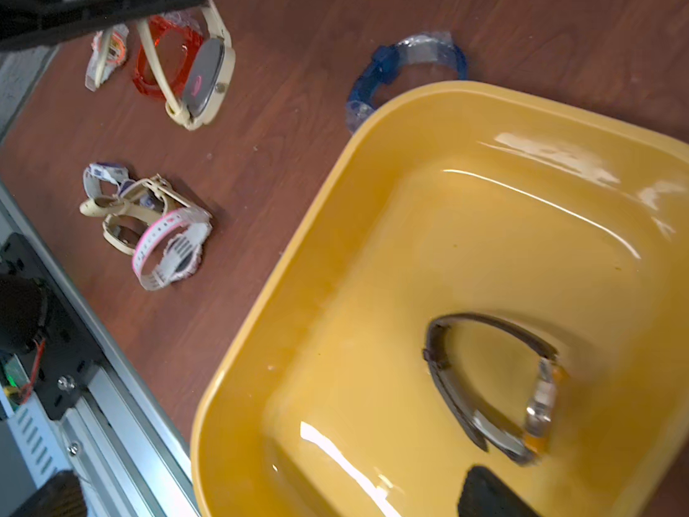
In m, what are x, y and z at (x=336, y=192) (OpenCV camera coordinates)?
(-0.006, -0.032, 0.223)

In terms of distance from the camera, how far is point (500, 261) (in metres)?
0.245

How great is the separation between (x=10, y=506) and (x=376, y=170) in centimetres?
39.4

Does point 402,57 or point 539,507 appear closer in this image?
point 539,507

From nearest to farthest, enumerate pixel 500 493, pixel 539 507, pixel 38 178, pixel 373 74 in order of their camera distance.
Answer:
pixel 500 493 < pixel 539 507 < pixel 373 74 < pixel 38 178

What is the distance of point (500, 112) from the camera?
0.209m

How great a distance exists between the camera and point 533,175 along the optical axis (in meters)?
0.239

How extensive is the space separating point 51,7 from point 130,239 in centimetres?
24.1

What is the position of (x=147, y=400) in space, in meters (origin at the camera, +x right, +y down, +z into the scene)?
(-0.154, 0.102, 0.304)

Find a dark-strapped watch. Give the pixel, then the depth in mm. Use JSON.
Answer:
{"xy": [498, 388], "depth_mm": 232}

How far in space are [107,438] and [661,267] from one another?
0.369m

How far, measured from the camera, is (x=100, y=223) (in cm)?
35.6

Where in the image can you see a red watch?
[167, 59]

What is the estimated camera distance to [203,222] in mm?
298

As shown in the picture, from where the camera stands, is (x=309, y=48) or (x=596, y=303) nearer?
(x=596, y=303)

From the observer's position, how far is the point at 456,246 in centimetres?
25.4

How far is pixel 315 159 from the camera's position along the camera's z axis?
302mm

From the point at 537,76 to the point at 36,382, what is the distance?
0.437 m

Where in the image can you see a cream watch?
(208,72)

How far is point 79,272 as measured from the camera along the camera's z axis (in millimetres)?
351
